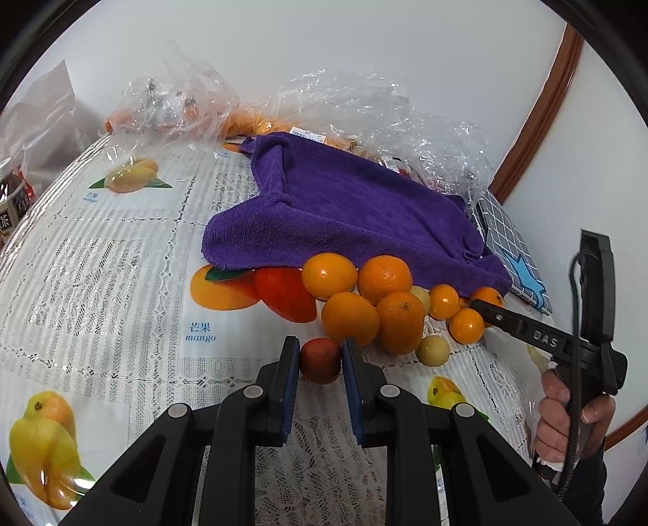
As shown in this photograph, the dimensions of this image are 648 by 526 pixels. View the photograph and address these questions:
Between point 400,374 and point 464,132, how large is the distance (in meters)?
0.416

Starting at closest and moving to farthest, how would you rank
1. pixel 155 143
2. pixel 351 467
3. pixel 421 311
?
pixel 351 467, pixel 421 311, pixel 155 143

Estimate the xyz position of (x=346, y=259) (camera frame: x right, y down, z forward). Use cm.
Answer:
(1.9, -1.4, 17.1)

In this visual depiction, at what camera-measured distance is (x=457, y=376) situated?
0.173 metres

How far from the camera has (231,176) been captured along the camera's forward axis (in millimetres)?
241

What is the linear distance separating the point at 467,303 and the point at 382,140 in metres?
0.329

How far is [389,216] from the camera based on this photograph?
0.306 meters

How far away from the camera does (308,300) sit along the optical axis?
0.167 metres

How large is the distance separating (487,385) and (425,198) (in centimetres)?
31.9

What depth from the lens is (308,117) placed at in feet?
1.163

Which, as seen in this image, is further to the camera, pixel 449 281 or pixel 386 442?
pixel 449 281

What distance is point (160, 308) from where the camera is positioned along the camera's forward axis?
120 mm

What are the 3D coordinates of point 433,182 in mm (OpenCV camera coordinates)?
(227, -195, 434)

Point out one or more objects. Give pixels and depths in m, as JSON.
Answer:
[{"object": "purple towel", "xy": [357, 211], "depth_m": 0.277}, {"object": "small dark red fruit", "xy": [320, 361], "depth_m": 0.107}]

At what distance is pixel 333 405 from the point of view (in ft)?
0.408

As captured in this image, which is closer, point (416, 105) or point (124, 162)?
point (124, 162)

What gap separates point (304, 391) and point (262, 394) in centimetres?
5.8

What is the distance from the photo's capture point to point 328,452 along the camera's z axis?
10.2 cm
